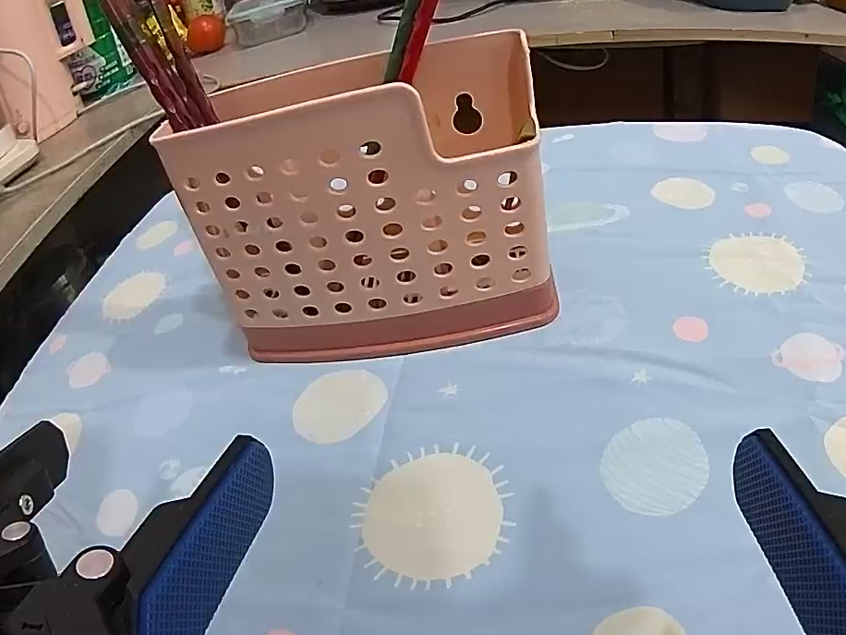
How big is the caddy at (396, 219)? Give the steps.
Physical size ≈ 16.6 cm
Edge pixels: (325, 64), (454, 345)
Size in the image = √((454 - 325)² + (345 - 64)²) = 309 px
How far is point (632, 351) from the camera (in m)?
0.288
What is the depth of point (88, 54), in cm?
68.1
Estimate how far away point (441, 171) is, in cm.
25.0
